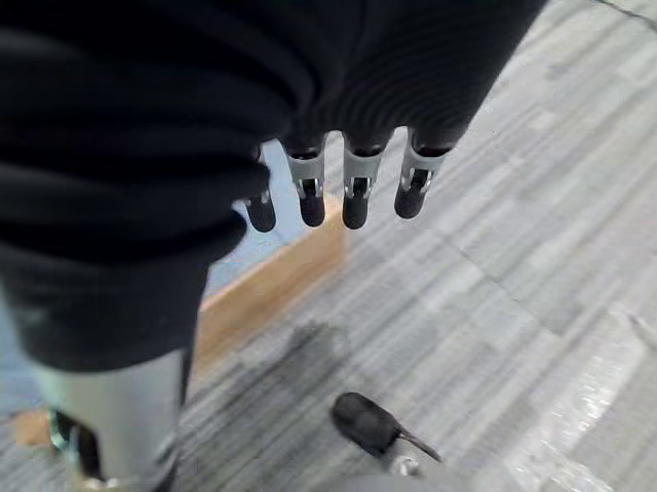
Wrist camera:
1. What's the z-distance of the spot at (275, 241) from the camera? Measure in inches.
17.1 in
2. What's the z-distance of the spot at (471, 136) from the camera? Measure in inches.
30.2 in
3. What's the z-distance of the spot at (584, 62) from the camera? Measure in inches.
33.2 in
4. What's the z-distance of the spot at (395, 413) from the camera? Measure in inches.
21.7 in
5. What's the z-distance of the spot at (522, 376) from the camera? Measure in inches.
22.1 in
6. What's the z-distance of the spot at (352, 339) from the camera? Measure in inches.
23.8 in
